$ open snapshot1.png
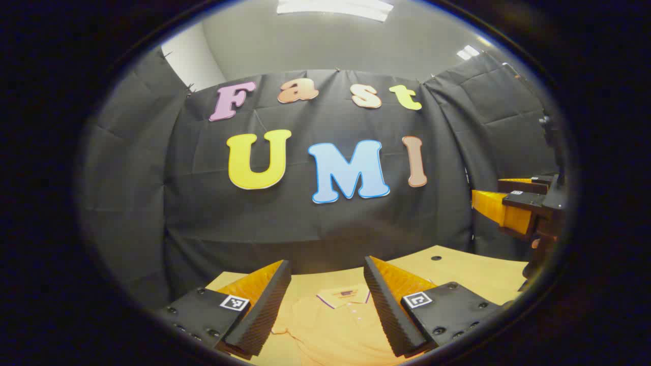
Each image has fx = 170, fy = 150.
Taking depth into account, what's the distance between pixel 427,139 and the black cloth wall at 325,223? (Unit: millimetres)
807
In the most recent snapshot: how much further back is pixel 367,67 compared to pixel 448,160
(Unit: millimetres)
255
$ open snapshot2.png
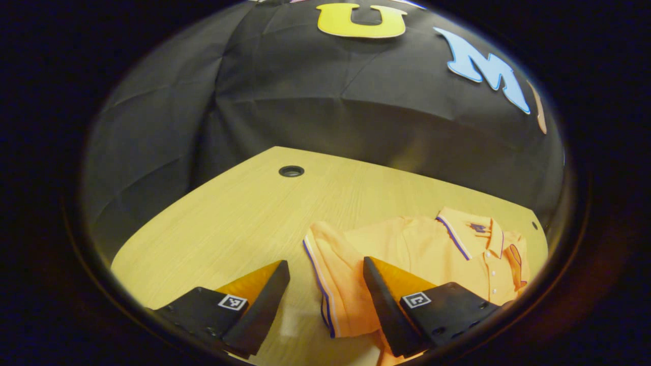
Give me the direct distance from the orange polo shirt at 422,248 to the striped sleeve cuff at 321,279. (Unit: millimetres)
136
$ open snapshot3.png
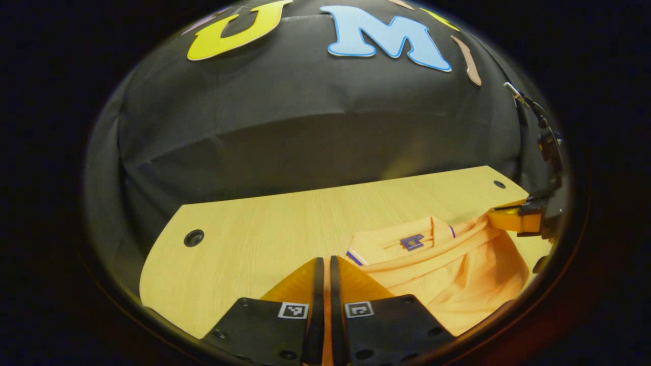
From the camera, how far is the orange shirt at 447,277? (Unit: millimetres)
134
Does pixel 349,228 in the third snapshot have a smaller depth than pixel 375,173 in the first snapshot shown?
yes
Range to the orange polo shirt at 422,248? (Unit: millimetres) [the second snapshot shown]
171
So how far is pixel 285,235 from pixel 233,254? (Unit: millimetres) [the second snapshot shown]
67
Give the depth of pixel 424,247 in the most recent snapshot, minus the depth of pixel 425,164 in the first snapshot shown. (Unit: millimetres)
-598
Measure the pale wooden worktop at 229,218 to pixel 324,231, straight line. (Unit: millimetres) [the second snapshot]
130
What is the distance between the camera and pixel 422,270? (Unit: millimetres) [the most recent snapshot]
155
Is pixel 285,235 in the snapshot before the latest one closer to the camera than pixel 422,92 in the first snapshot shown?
yes
